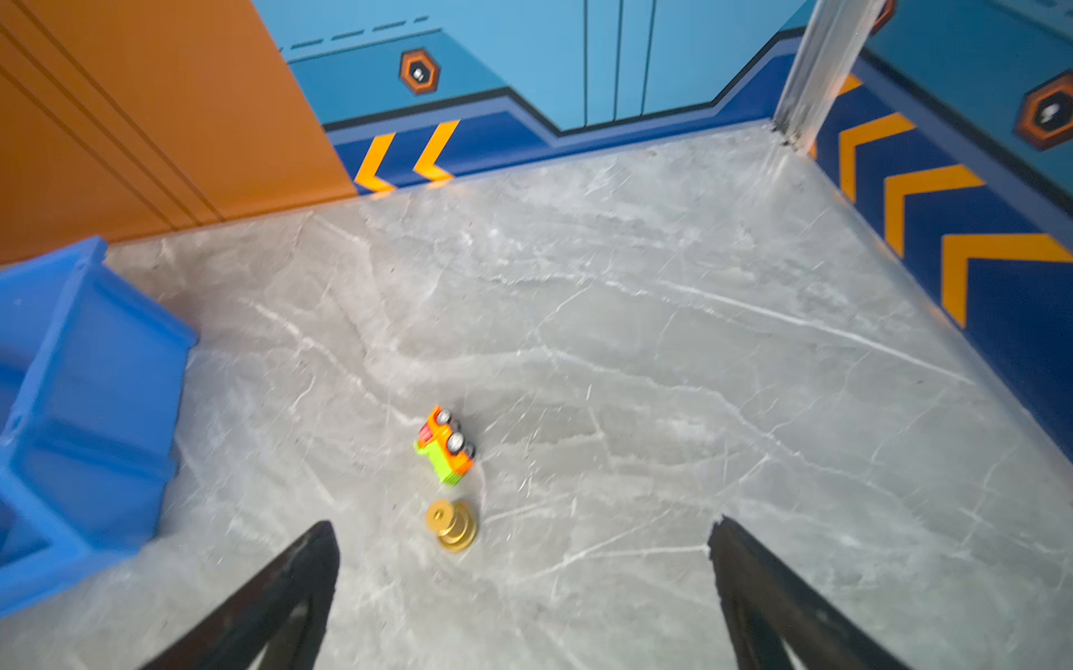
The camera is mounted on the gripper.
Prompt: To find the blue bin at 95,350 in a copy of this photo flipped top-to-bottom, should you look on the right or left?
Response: left

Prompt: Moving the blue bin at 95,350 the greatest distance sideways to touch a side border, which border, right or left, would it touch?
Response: right

